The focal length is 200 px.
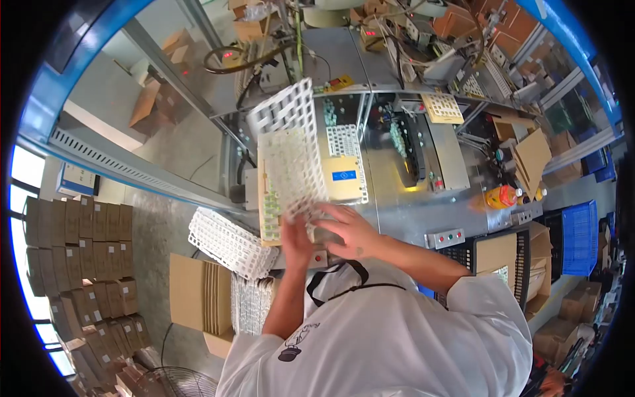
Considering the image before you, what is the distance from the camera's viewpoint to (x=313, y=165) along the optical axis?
404 mm

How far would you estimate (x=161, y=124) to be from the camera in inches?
61.72

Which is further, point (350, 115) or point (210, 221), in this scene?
point (350, 115)

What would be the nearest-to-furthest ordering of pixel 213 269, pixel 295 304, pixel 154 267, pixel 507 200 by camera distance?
pixel 295 304
pixel 507 200
pixel 213 269
pixel 154 267

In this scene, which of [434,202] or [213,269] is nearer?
[434,202]

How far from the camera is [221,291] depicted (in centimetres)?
85.7

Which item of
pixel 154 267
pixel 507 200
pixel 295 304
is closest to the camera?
pixel 295 304

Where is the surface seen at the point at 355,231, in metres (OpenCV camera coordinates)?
(0.066, 0.058, 0.398)

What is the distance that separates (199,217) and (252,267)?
0.30 metres

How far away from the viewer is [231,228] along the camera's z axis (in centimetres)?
66.8

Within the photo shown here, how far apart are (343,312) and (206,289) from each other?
83.6 centimetres

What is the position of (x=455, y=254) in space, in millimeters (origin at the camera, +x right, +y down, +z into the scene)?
(643, 252, 805)

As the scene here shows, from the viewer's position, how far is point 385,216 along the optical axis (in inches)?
29.50

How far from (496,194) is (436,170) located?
0.32 metres

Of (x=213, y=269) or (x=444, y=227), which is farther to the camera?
(x=213, y=269)

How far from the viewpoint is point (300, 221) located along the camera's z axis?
0.40 metres

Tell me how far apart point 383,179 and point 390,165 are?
2.86 inches

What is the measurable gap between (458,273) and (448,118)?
0.53 m

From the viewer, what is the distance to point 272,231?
52.8cm

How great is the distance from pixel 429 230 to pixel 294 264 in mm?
590

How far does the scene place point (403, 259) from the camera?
366 millimetres

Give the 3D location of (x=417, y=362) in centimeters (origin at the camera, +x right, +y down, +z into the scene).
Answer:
(10.9, 18.4, 15.9)

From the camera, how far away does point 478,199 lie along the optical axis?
0.75 m
